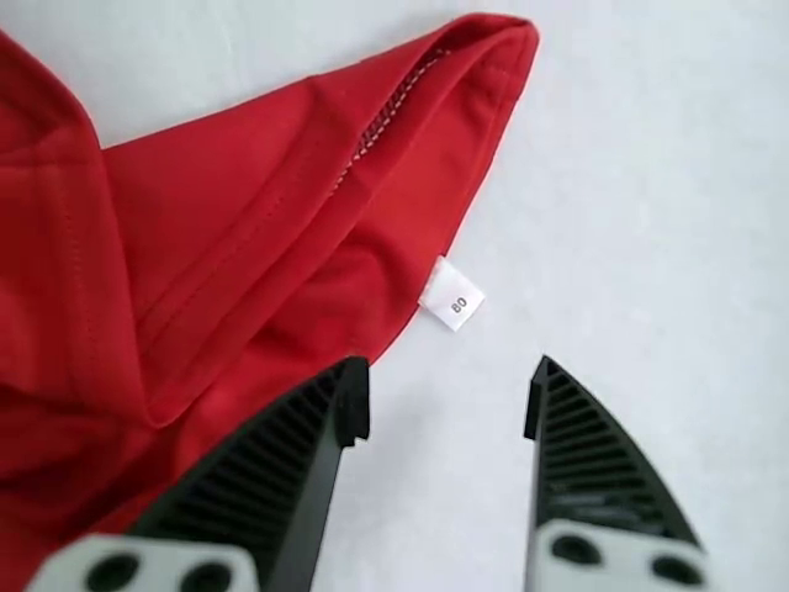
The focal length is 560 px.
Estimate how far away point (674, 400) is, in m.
0.163
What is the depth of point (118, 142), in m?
0.163
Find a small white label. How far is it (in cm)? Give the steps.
Pixel: (450, 296)
Opposite edges: (429, 279), (470, 316)
Size in the image = sqrt((470 - 429)^2 + (316 - 279)^2) = 55 px
True size: about 1.6 cm
Distance from the camera = focal length * true size / size in the image = 560 * 1.6 / 55 = 16.3 cm
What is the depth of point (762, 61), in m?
0.145
